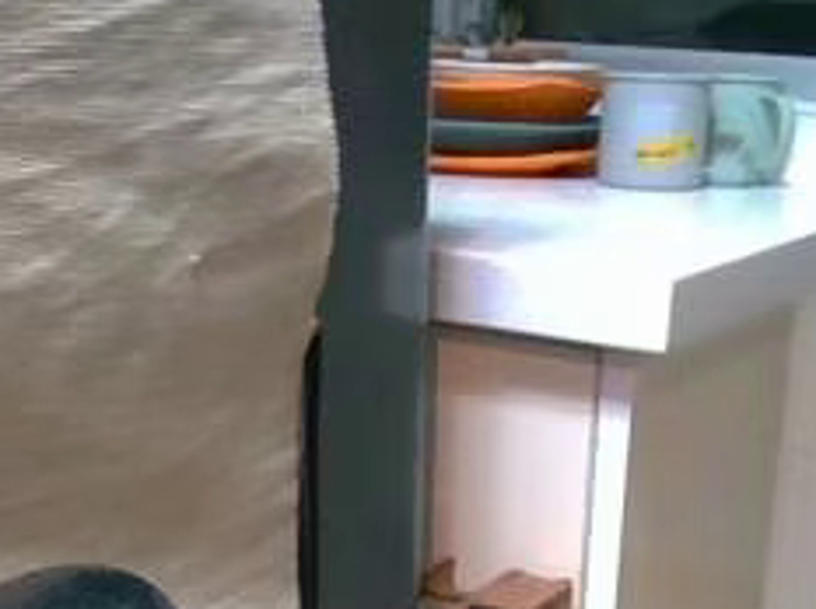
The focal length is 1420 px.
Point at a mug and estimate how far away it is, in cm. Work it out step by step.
Location: (653, 148)
Edges: (604, 129), (709, 129)
Span in pixels = 709 - 604 = 105 px
Real span ≈ 7.4 cm
Depth = focal length * real span / span in pixels = 1420 * 7.4 / 105 = 100.1 cm
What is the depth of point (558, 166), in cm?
101.0
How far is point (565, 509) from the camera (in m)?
0.734
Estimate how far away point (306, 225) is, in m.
0.483
